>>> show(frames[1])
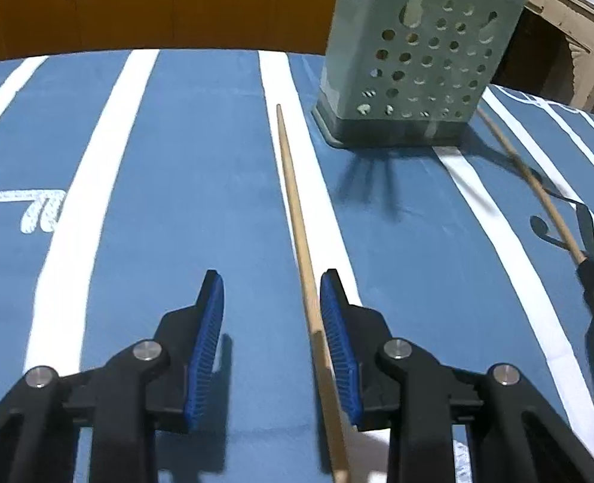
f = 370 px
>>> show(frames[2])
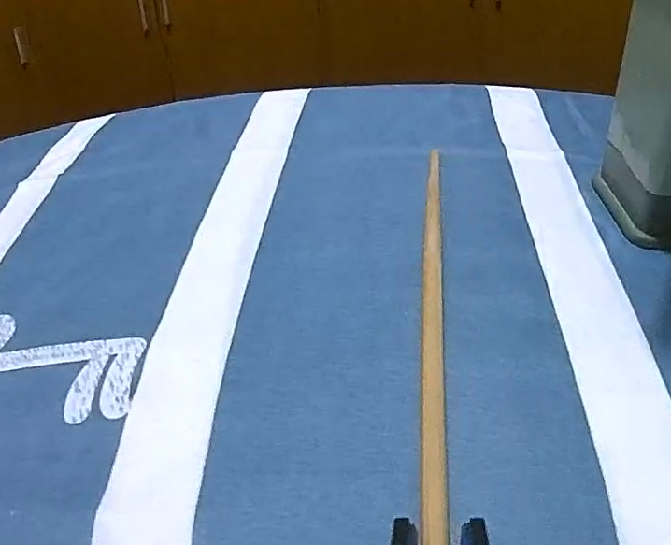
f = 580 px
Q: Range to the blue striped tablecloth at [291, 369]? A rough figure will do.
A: 7 inches, roughly.
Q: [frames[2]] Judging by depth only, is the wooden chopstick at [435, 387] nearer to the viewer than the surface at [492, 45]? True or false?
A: True.
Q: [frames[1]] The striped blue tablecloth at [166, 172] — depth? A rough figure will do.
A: 9 inches, roughly.
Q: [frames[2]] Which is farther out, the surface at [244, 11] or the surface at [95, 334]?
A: The more distant is the surface at [244, 11].
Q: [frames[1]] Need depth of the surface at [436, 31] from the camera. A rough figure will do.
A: 8 inches.
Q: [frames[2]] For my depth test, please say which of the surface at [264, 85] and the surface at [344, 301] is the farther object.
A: That's the surface at [264, 85].
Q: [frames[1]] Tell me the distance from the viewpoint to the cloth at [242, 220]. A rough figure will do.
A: Roughly 8 inches.
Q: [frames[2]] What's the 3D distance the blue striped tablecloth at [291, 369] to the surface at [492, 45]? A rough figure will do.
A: I get 52 inches.
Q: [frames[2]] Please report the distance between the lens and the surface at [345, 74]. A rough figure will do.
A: It's roughly 54 inches from the lens.
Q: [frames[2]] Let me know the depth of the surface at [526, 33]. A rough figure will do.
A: The camera is 50 inches from the surface at [526, 33].
